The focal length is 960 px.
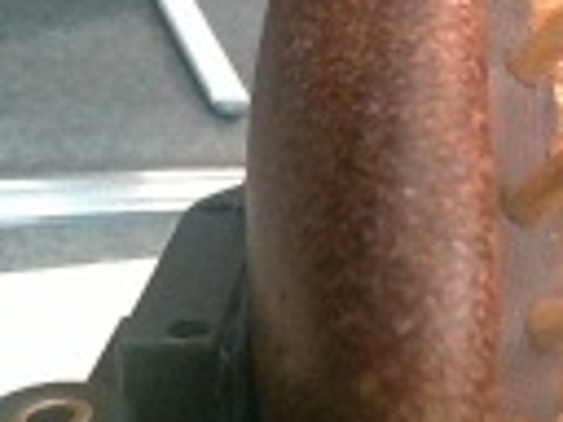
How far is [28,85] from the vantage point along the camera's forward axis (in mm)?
1490

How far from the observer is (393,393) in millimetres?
66

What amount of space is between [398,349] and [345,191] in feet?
0.04

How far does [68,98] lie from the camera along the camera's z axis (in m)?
1.50

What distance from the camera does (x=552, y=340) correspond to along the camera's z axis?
0.08 metres

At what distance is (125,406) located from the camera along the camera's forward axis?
3.05 inches

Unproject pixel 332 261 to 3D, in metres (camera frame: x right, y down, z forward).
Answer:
(0.004, 0.004, 0.069)

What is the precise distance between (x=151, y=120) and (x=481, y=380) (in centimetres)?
148.3

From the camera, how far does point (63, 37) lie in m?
1.61

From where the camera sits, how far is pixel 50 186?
4.404 ft

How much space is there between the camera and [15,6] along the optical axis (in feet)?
5.31

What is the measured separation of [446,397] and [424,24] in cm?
2.8

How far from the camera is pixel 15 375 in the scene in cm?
37.9

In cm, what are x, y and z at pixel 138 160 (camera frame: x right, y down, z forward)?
(-20.7, -7.4, 144.7)

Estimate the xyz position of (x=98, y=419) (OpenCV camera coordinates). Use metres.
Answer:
(-0.014, 0.016, 0.075)
